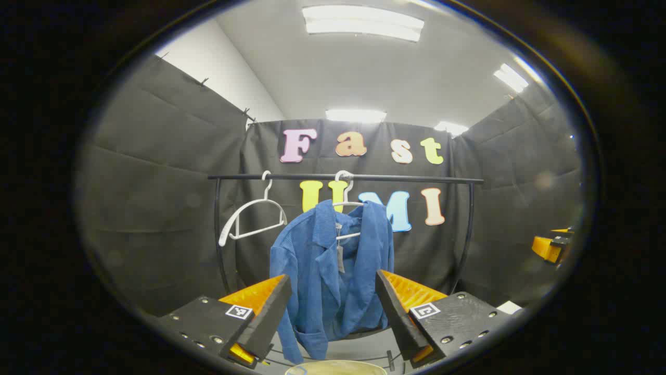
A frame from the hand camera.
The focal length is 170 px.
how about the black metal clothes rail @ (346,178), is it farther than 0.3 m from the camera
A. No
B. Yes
B.
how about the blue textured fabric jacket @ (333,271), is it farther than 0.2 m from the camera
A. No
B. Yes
B.
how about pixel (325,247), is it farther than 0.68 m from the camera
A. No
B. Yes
A.
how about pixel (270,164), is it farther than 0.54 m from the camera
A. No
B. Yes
B.
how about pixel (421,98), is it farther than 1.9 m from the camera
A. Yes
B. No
A.
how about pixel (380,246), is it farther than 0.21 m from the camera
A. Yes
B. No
A.
